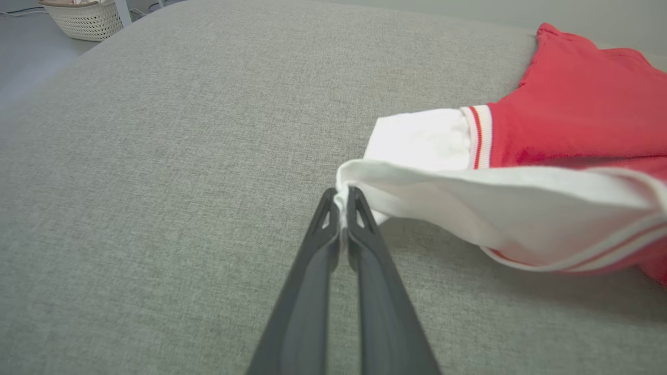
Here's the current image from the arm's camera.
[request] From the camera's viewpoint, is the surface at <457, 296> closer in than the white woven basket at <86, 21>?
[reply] Yes.
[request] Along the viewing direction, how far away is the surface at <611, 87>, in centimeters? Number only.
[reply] 22.7
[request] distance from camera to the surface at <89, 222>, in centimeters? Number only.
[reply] 14.2
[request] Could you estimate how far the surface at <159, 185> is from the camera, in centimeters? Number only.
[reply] 15.7
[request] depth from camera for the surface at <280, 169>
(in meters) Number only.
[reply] 0.166
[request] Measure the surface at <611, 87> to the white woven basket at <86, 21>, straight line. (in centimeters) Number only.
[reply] 160.4
